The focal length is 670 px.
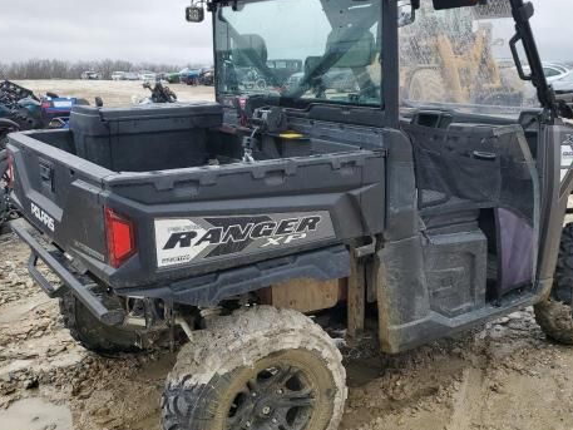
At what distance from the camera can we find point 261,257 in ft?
8.92

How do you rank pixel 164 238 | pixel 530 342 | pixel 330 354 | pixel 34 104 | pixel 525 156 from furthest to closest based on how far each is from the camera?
1. pixel 34 104
2. pixel 530 342
3. pixel 525 156
4. pixel 330 354
5. pixel 164 238

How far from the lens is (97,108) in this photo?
3871 millimetres

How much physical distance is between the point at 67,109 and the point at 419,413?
7901 millimetres

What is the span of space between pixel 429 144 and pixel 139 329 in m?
1.89

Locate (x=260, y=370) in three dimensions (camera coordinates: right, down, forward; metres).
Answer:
(-0.11, 0.63, 2.74)

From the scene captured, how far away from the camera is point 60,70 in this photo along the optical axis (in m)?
53.2

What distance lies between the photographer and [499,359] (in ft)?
13.2

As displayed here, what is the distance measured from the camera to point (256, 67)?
3809mm

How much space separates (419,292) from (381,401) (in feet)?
2.46

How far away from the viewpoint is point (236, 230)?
260 centimetres

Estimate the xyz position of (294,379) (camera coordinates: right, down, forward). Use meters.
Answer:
(0.03, 0.73, 2.95)

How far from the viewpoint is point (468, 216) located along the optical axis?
3.56 m

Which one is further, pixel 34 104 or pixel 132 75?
pixel 132 75

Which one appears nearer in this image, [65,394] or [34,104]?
[65,394]

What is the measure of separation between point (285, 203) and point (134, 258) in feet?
2.06

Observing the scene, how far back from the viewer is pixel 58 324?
4711mm

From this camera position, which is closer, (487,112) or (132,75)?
(487,112)

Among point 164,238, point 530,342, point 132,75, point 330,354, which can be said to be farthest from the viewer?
point 132,75

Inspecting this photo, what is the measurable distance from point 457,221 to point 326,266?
3.19 feet

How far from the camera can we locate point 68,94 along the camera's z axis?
25.9m

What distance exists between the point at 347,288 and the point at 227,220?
91 cm

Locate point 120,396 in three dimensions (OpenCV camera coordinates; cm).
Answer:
(-90, 100, 372)
